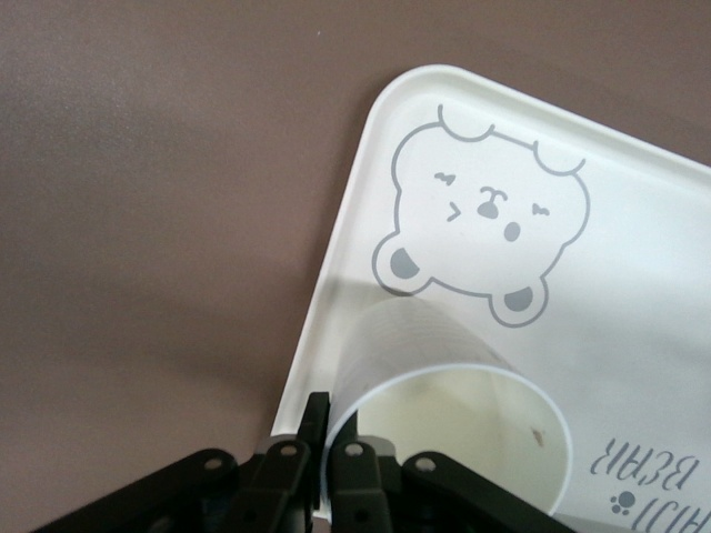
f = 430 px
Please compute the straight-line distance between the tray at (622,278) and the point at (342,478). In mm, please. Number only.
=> 186
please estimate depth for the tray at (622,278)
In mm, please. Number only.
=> 219
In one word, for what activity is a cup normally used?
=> Drinking
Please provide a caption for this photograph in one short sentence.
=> A black gripper holds a white cup over a tray decorated with a cartoon bear.
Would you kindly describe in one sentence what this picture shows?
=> The picture shows a black gripper grasping the rim of a white cup above a white tray, which bears a grey cartoon bear face and lettering and rests on a brown surface.
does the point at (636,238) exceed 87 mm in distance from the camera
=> yes
